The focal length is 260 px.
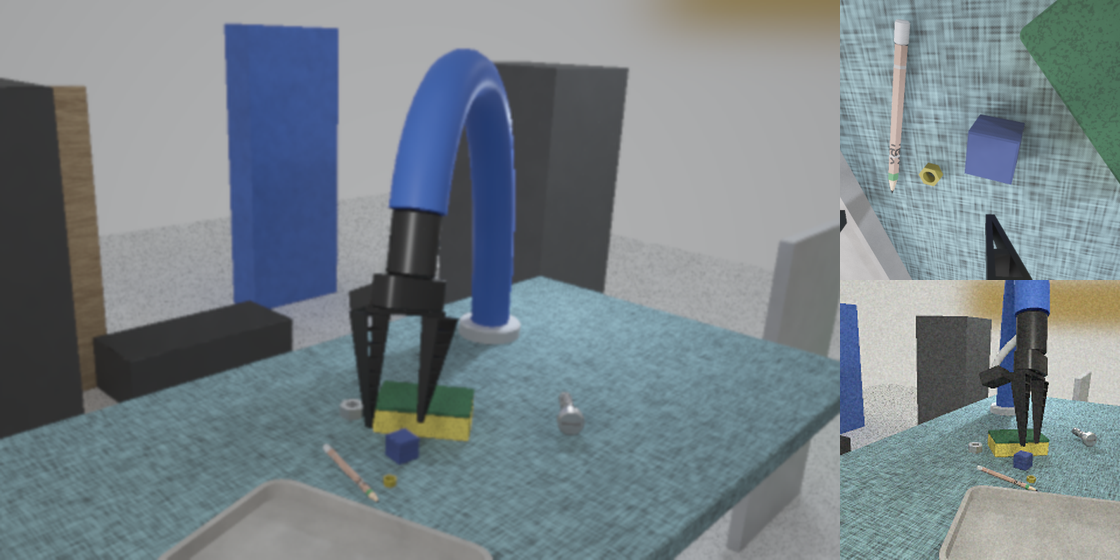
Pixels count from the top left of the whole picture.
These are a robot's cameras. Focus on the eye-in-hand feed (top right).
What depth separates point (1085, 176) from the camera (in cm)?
14.9

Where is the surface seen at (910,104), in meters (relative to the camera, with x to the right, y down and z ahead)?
(-0.042, -0.021, 0.157)

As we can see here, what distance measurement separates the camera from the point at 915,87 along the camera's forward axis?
0.498ft

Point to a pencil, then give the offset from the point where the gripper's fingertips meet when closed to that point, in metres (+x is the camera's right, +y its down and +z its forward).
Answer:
[897,97], offset (-0.017, -0.061, 0.029)

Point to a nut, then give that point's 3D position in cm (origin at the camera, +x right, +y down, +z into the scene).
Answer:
(930, 178), at (-3.4, 2.6, 17.6)

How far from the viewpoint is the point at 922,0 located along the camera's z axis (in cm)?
12.9

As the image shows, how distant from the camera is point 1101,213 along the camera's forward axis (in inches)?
6.19

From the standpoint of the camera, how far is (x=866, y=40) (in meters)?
0.146

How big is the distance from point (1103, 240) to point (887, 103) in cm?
15.8

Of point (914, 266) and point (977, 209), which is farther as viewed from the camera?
point (914, 266)

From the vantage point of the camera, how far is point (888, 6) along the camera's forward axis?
13.5 cm

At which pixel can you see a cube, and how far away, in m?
(993, 148), 0.127 m

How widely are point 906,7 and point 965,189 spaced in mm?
112

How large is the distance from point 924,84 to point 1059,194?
102 millimetres

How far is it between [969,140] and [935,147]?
4.5cm

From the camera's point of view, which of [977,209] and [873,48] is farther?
[977,209]

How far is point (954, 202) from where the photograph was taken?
18.3cm

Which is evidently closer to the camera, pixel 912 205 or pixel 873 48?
pixel 873 48

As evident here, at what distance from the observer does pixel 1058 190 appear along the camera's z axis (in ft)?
0.517

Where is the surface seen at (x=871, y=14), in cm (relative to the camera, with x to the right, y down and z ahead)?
(-5.8, -6.7, 13.9)
